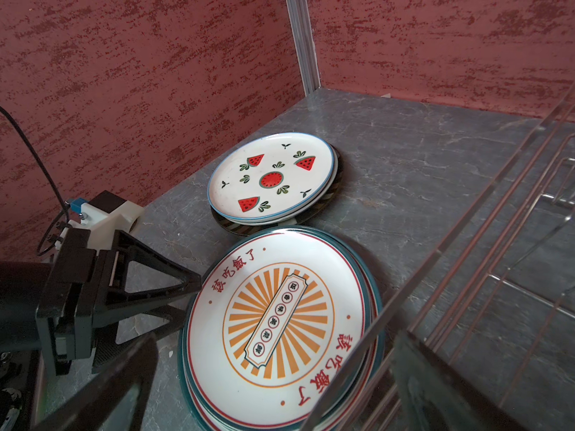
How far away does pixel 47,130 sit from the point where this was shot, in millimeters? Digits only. 400
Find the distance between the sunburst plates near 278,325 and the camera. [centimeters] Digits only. 23.3
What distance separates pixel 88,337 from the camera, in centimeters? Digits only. 15.3
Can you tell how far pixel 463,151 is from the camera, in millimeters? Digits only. 359
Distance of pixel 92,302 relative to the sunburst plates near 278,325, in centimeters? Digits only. 15.0
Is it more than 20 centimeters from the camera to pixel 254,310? yep
